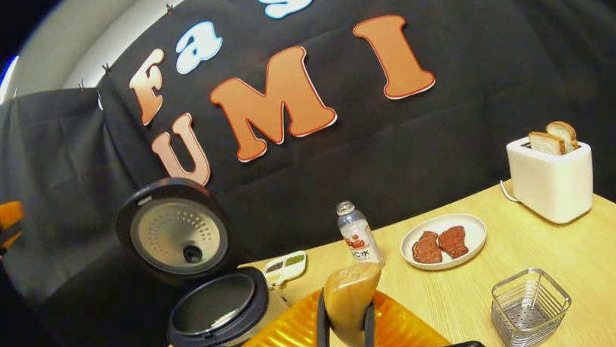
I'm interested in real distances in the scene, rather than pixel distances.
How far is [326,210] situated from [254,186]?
265 mm

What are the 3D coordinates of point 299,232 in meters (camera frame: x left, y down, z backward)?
(0.033, 0.237, -0.850)

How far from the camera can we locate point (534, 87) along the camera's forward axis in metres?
0.50

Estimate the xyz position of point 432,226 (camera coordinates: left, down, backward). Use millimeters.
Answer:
(-327, 161, -574)

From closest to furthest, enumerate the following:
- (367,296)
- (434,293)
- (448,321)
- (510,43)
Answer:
(367,296) → (448,321) → (434,293) → (510,43)

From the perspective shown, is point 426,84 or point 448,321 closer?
point 448,321

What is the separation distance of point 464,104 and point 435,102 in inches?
3.91

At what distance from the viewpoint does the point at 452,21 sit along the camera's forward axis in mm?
531

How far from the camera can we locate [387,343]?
0.242ft

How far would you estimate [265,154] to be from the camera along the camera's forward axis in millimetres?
795

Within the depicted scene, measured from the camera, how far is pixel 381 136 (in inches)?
27.45

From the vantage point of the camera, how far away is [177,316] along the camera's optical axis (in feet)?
1.14

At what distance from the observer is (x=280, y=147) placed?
778 mm

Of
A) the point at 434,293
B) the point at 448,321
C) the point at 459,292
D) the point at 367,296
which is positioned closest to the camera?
the point at 367,296

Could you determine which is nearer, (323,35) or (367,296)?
(367,296)

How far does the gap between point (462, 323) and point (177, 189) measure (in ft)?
1.74

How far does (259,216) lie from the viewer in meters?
0.87

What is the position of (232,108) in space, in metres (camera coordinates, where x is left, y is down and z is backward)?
(0.258, -0.245, -0.770)

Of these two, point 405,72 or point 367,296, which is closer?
point 367,296

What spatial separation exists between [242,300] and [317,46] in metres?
0.76

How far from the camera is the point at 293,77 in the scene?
702mm

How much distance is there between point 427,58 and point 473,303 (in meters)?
0.72

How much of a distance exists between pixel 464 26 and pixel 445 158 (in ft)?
1.69
